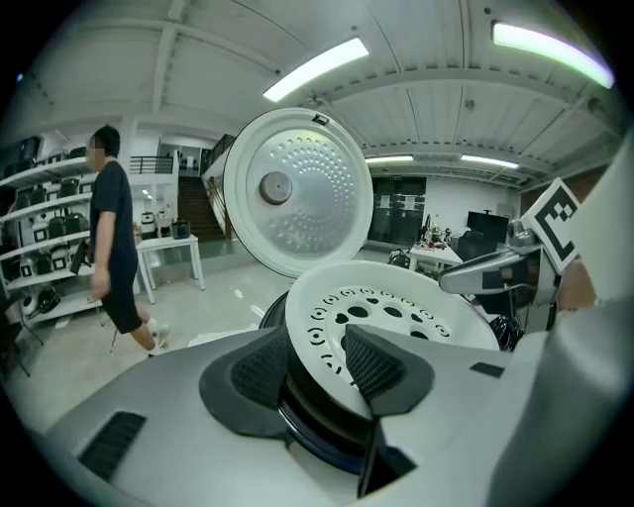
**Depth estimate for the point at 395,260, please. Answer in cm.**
277.7

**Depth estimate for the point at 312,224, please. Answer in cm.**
23.3

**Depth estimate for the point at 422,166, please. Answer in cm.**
340.1

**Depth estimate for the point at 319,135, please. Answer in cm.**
20.7

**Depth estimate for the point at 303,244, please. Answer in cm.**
22.8

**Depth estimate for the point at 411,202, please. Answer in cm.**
412.2

